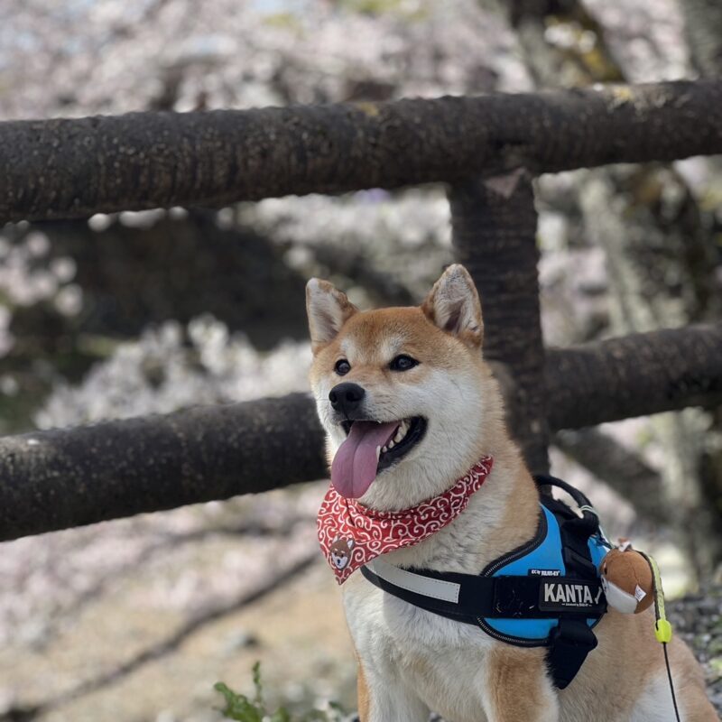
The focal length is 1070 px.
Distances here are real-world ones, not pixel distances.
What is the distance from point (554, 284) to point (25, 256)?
5.61m

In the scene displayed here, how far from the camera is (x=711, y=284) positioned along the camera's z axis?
6.31 meters

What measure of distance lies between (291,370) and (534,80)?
3.57 meters

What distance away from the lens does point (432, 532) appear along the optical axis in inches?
101

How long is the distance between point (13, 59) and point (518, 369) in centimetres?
866

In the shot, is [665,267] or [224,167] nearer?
[224,167]

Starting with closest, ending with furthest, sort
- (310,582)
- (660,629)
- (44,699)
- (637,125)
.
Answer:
1. (660,629)
2. (637,125)
3. (44,699)
4. (310,582)

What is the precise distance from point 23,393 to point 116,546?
2.51m

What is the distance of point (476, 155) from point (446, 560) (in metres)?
1.77

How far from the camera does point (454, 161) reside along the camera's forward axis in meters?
3.78

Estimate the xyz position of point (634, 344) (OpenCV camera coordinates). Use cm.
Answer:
(111, -7, 432)

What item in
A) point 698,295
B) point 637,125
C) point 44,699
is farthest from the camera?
point 44,699

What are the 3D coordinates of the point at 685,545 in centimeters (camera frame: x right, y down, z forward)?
(196, 111, 643)

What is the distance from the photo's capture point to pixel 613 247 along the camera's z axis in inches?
256

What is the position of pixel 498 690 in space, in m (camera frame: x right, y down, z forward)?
(0.32, 0.77, 2.50)

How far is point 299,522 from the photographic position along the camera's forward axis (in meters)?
9.98

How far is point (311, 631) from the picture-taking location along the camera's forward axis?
9.09m

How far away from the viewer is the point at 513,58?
1123 cm

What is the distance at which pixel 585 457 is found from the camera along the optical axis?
7.09 m

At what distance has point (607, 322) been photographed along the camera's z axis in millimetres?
10219

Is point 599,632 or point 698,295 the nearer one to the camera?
point 599,632

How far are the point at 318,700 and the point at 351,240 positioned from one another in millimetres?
4810

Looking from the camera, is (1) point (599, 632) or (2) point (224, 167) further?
(2) point (224, 167)
